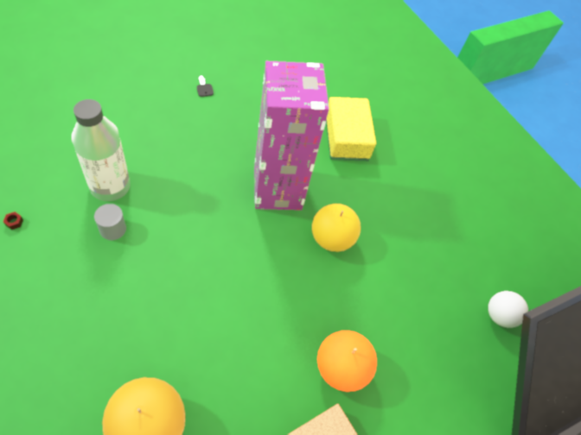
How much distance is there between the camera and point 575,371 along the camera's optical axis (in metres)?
0.518

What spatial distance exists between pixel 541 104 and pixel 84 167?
2.188m

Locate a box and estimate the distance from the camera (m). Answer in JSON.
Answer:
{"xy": [289, 133], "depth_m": 0.551}

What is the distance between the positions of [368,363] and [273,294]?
145 mm

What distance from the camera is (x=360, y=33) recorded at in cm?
90.5

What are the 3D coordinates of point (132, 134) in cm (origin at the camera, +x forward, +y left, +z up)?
(71.8, 23.0, 12.1)

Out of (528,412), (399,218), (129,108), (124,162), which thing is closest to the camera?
(528,412)

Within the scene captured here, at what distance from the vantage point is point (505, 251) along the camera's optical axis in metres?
0.689

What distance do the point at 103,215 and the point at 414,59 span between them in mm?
592

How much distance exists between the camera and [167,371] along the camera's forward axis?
545mm

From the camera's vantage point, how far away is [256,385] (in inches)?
21.67

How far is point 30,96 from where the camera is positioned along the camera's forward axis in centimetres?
73.2

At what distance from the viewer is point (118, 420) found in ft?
1.476

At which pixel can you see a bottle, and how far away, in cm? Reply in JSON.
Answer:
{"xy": [99, 152], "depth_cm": 57.1}

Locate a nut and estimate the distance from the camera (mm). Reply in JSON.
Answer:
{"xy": [13, 217], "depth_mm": 616}

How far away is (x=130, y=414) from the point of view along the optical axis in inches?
17.74

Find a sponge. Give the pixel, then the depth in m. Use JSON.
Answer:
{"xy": [350, 129], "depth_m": 0.720}

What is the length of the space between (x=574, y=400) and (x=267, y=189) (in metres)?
0.407

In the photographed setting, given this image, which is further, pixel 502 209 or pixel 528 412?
pixel 502 209

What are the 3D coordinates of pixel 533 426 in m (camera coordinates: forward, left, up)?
(0.523, -0.244, -0.212)

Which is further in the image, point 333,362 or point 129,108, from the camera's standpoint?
point 129,108
